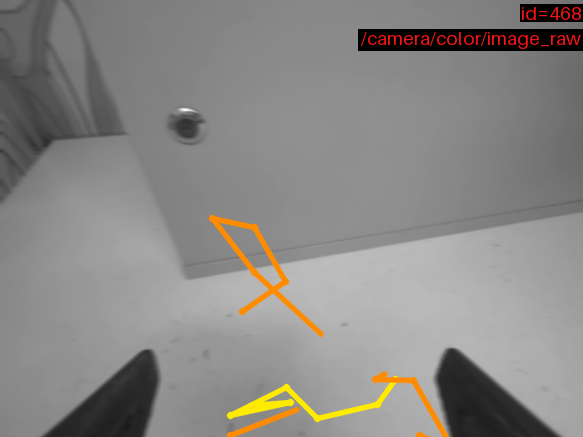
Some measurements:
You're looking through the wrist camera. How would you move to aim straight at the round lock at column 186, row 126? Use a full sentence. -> Lining up the fingers on the round lock at column 186, row 126 means moving them 3.1 in to the left and 1.6 in up.
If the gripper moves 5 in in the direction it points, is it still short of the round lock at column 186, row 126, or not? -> Yes
